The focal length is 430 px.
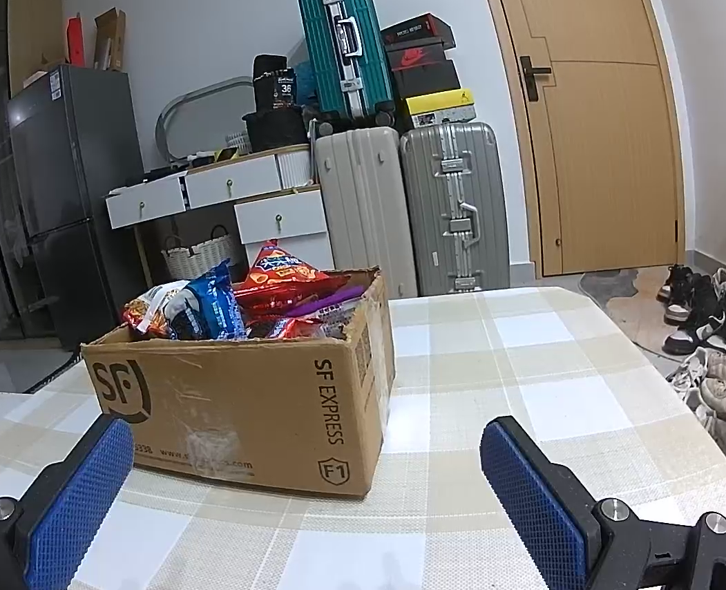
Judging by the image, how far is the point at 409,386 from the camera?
1.176 ft

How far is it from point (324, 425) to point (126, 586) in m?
0.149

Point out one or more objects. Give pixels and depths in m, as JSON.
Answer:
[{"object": "box", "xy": [246, 404], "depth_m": 0.223}]

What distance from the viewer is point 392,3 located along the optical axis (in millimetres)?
1792

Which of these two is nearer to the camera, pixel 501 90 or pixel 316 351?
pixel 316 351

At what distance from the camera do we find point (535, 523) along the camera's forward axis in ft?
0.243

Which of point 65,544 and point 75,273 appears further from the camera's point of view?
point 75,273

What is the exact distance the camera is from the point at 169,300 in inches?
10.38

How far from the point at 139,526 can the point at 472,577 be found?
0.663 feet

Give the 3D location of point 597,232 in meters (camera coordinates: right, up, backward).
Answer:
(1.300, 0.342, -2.068)

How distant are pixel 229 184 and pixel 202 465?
157.4 centimetres

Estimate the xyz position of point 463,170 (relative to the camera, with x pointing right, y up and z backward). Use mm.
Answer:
(391, 473, -1548)

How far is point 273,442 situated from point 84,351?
0.148m

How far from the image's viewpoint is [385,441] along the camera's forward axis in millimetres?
287

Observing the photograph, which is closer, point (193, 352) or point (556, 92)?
point (193, 352)

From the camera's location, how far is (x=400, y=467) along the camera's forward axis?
0.258 meters

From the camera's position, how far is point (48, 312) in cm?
203.6

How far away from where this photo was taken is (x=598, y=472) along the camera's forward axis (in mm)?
220
